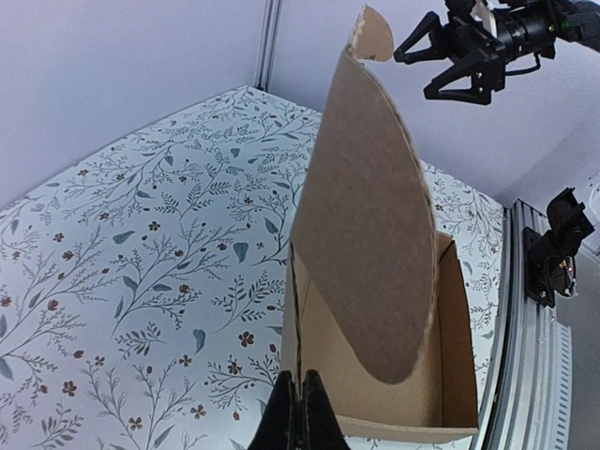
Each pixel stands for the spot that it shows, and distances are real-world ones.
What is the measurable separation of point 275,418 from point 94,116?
57.0 centimetres

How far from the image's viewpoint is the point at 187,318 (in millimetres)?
321

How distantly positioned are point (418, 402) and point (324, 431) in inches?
11.64

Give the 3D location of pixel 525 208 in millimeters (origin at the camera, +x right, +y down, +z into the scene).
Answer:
(537, -27, 620)

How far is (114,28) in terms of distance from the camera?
0.399 metres

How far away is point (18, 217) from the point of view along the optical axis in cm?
35.8

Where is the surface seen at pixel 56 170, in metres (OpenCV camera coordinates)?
(-0.411, -0.086, 0.436)

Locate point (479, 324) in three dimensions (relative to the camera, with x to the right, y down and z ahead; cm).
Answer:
(25.0, 14.3, 37.4)

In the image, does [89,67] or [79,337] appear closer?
[79,337]

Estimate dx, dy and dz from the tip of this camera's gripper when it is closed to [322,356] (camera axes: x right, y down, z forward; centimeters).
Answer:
(2.6, 8.9, 21.9)

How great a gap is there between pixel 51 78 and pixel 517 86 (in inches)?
33.45

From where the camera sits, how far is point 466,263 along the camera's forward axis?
1.494ft

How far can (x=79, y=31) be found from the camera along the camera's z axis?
13.66 inches

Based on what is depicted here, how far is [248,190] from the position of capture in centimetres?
48.6

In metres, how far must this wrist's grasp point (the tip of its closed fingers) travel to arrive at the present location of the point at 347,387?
0.236

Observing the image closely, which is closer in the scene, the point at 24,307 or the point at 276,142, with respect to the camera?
the point at 24,307

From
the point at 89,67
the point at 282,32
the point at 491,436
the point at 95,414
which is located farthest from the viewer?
the point at 282,32

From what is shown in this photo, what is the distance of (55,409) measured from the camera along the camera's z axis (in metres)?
0.212

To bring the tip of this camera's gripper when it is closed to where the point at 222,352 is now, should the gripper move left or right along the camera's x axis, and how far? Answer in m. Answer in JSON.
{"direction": "left", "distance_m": 0.076}

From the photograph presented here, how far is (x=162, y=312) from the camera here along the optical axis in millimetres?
319

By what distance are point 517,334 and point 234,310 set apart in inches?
15.55

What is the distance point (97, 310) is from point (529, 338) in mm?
575

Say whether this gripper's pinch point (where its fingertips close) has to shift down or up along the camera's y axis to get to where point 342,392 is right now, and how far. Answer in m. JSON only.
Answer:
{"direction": "down", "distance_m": 0.119}

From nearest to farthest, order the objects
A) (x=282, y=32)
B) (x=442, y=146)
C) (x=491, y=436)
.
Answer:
(x=491, y=436) < (x=442, y=146) < (x=282, y=32)

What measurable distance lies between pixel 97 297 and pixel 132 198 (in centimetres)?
17.2

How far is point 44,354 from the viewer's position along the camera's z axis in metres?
0.246

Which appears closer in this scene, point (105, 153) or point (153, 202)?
point (153, 202)
